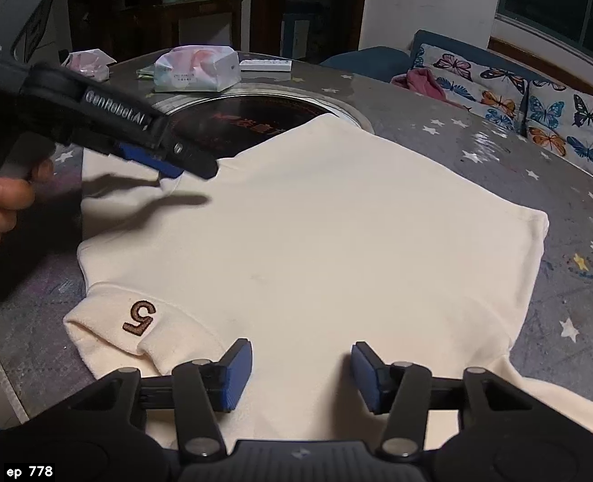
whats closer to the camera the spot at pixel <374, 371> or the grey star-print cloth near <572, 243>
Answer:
The spot at pixel <374, 371>.
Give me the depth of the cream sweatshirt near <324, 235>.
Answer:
About 236 mm.
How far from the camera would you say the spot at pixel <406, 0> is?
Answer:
About 1540 mm.
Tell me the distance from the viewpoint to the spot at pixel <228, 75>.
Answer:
About 473 mm.
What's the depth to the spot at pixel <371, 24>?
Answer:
About 1748 mm.
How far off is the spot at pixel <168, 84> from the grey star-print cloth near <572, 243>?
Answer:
About 582 mm.
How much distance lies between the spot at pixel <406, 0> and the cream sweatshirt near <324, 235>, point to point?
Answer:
About 2039 mm.
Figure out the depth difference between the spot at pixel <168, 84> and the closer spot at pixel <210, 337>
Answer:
About 296 mm.
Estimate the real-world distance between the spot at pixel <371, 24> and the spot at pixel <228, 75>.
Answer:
About 1774 mm.
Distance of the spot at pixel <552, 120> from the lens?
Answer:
About 1264 mm.
